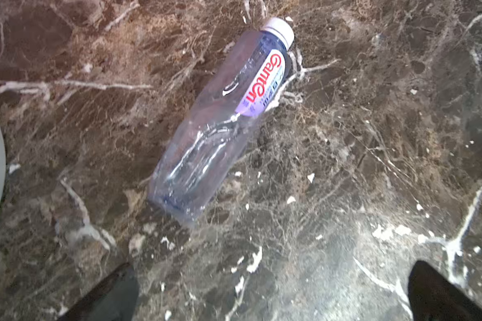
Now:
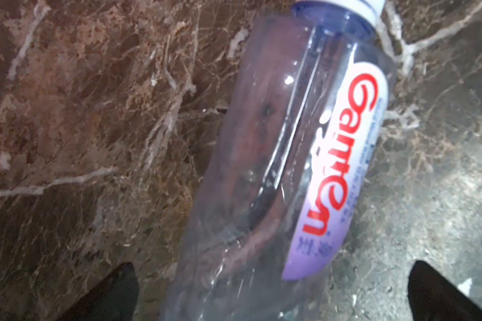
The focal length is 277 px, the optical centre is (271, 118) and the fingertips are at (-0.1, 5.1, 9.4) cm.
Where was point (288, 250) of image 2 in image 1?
[239, 102]
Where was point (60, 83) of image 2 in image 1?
[133, 39]
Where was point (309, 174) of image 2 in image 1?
[251, 79]
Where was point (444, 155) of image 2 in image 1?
[311, 117]
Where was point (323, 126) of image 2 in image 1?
[259, 66]
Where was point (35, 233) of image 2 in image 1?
[93, 108]
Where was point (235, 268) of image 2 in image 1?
[217, 104]
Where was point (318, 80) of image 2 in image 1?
[260, 52]
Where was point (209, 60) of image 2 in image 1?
[214, 50]
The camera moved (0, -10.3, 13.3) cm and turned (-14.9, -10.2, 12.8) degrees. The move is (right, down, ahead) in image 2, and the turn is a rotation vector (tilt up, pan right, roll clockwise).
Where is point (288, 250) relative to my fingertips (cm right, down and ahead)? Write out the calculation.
Match in image 1: (239, 102)
Lens distortion: small
Corrected for the turn = (239, 102) rotated by (14.9, 10.2, -12.8) degrees = (277, 30)
Shift in y = 30 − 250 = -220 px
Pixels from centre = 30 − 118 = -88 px
Depth = (focal length × move down − pixels from centre × move ahead) / shift = (277 × (-10.3) − (-88) × 13.3) / (-220) = (-2853.1 − (-1170.4)) / (-220) = -1682.7 / (-220) = 7.6 cm
Right of the camera ≈ 0.5 cm
Down from the camera ≈ 3.4 cm
From the fingertips = (right, down, depth) − fingertips = (0.5, 3.4, 7.6) − (-0.1, 5.1, 9.4) = (0.6, -1.7, -1.8) cm
Between the fingers? no
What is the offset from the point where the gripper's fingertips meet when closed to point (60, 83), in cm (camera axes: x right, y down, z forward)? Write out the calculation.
Match in image 1: (133, 39)
Lens distortion: small
Corrected for the turn = (133, 39) rotated by (14.9, 10.2, -12.8) degrees = (158, -7)
Shift in x = 158 − 60 = 98 px
Pixels from centre = 158 − 271 = -113 px
Depth = (focal length × move right − pixels from centre × move ahead) / shift = (277 × 0 − (-113) × 13.3) / 98 = (0 − (-1502.9)) / 98 = 1502.9 / 98 = 15.3 cm
Right of the camera = (x − centre x) × depth / focal length = (60 − 271) × 15.3 / 277 = -11.7 cm
Down from the camera = (y − centre y) × depth / focal length = (83 − 118) × 15.3 / 277 = -1.9 cm
From the fingertips = (right, down, depth) − fingertips = (-11.7, -1.9, 15.3) − (-0.1, 5.1, 9.4) = (-11.6, -7.0, 5.9) cm
Between the fingers? no
